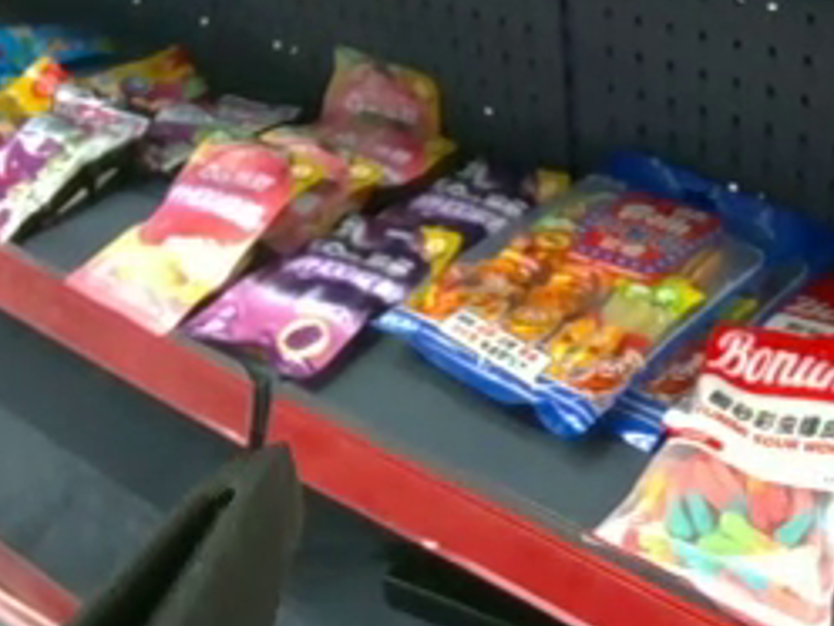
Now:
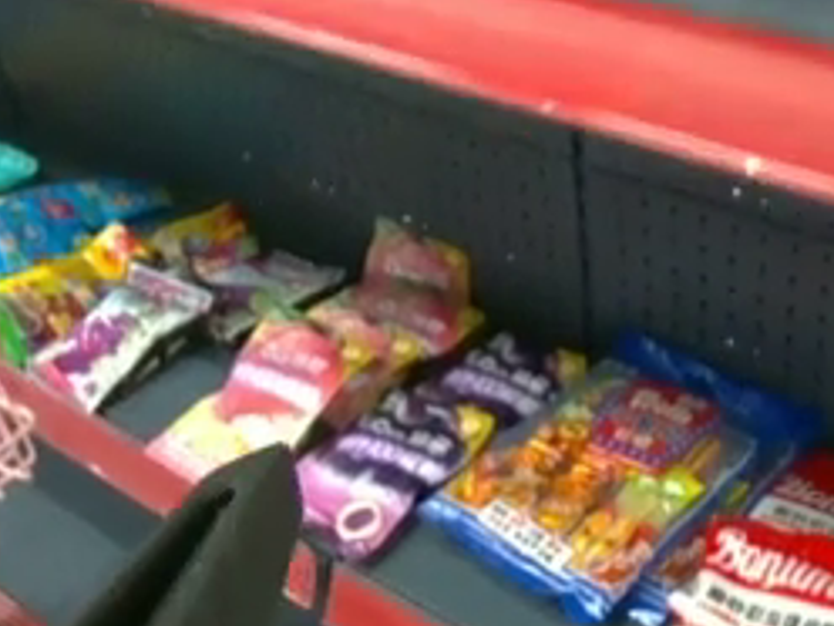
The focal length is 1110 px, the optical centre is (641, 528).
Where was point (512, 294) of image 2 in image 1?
[488, 121]
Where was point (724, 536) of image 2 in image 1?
[728, 340]
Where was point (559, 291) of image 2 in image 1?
[540, 110]
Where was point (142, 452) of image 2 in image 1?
[63, 282]
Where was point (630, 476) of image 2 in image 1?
[618, 284]
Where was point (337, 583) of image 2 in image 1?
[277, 408]
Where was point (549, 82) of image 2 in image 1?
out of view
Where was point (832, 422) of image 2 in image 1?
out of view
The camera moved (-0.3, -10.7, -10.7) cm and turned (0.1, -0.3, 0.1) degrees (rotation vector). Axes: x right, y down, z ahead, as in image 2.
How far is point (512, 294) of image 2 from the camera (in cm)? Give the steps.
Same point in image 1: (488, 121)
Lens distortion: small
Corrected for the turn = (488, 121) rotated by (-0.1, 0.3, -0.1) degrees = (493, 124)
Parallax in y = 124 − 294 = -170 px
Pixels from centre = 124 − 528 = -404 px
Depth = (focal length × move down − pixels from centre × move ahead) / parallax = (1110 × (-10.7) − (-404) × (-10.7)) / (-170) = (-11877 − 4322.8) / (-170) = -16199.8 / (-170) = 95.3 cm
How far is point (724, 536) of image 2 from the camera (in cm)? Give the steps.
Same point in image 1: (728, 340)
Lens distortion: small
Corrected for the turn = (728, 340) rotated by (-0.1, 0.3, -0.1) degrees = (733, 342)
Parallax in y = 342 − 536 = -194 px
Pixels from centre = 342 − 528 = -186 px
Depth = (focal length × move down − pixels from centre × move ahead) / parallax = (1110 × (-10.7) − (-186) × (-10.7)) / (-194) = (-11877 − 1990.2) / (-194) = -13867.2 / (-194) = 71.5 cm
